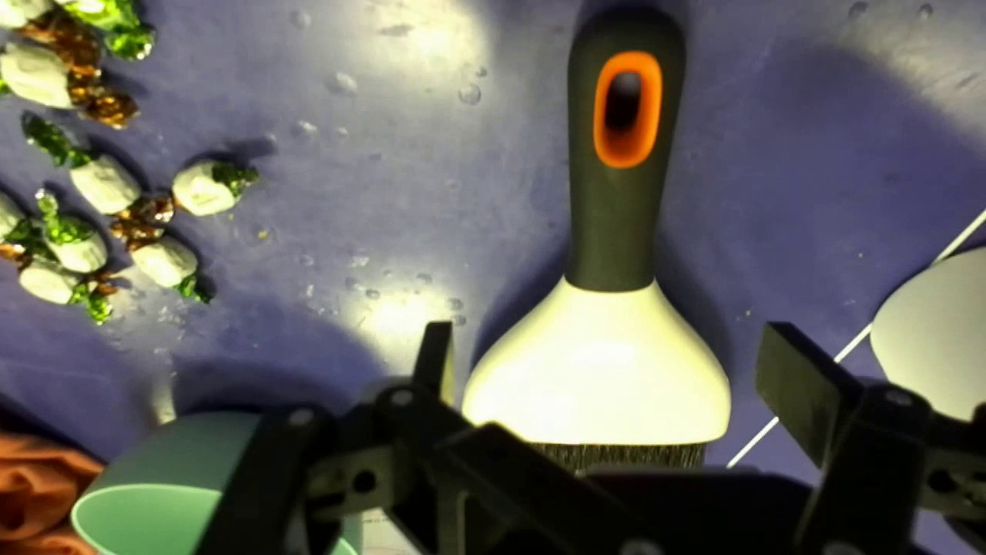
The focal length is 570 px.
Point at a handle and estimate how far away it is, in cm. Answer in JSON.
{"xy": [628, 45], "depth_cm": 17.3}
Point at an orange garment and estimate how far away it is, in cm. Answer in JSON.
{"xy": [49, 472], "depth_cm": 39.9}
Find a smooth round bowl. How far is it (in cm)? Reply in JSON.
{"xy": [142, 511], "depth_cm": 37.8}
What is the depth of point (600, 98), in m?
0.184
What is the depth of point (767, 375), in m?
0.153
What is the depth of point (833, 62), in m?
0.192
